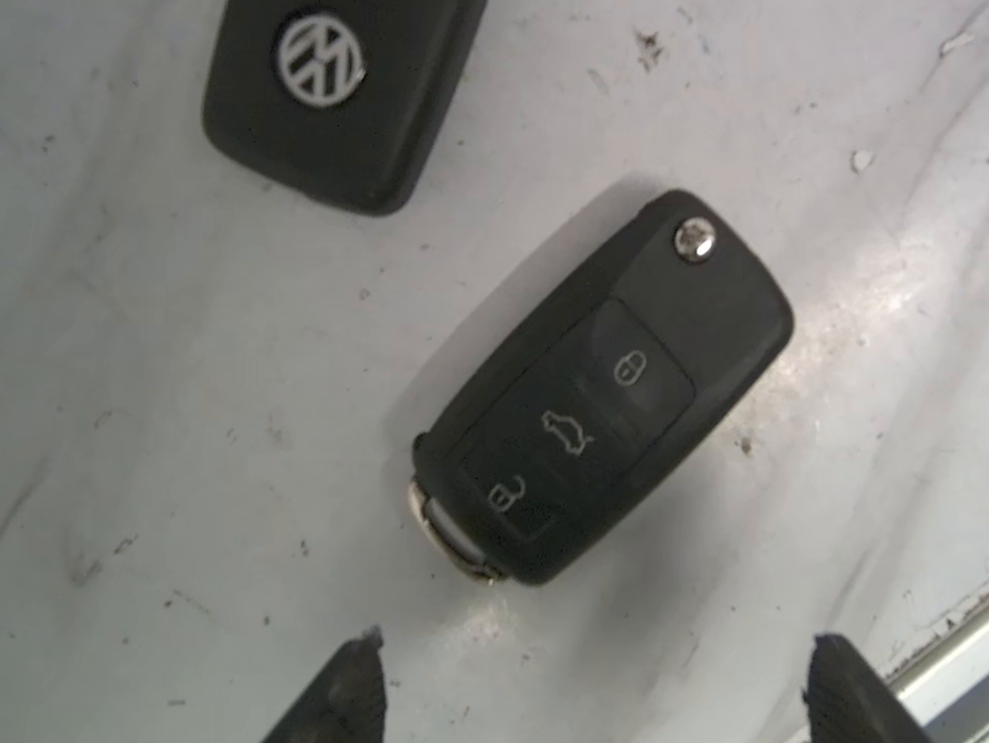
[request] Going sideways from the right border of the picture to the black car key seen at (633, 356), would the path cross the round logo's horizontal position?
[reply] No.
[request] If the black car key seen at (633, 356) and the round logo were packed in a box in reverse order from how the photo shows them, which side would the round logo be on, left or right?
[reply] Right.
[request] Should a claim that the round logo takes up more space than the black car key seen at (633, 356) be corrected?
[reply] Yes.
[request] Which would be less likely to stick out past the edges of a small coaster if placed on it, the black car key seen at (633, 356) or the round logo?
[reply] The round logo.
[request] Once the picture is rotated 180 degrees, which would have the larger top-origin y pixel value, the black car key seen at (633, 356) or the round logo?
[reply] The round logo.
